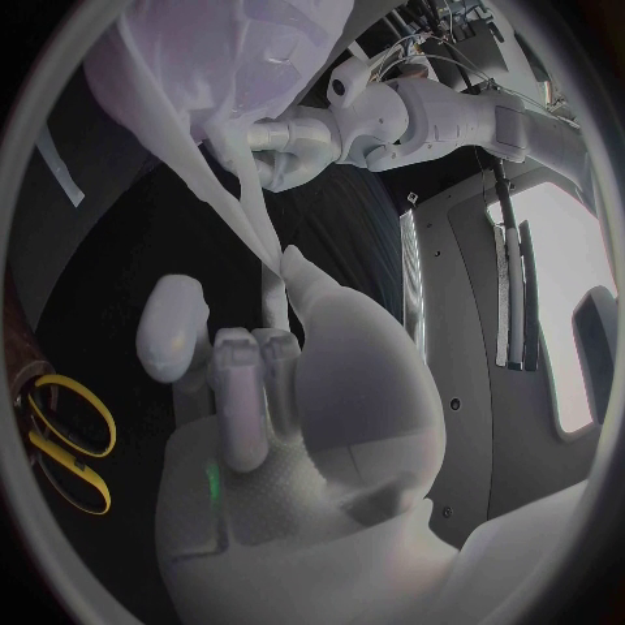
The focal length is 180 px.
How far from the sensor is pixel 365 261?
47.00 inches

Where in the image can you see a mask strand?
[248,215]

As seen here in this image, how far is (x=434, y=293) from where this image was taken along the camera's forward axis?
1423mm

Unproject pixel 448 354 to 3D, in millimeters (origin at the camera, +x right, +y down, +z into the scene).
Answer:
(1117, 272, 1108)

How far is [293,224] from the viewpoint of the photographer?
0.79 m

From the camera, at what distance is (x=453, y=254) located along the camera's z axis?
1.37 meters

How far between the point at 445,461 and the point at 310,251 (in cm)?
137.4

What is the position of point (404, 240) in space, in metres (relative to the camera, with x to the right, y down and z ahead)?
(1.269, -0.747, 2.015)

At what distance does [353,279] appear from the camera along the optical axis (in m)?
1.05

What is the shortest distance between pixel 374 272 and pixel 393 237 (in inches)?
32.69

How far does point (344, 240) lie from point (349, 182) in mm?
568

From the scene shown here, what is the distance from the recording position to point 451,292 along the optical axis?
4.199 ft

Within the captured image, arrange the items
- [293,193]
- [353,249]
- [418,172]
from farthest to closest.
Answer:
[418,172], [353,249], [293,193]

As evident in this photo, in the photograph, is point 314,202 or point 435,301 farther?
point 435,301

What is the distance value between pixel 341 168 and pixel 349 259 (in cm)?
72.0

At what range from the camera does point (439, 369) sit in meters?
1.12

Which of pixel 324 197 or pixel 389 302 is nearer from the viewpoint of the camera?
pixel 324 197

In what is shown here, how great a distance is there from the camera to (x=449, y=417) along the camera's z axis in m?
0.91
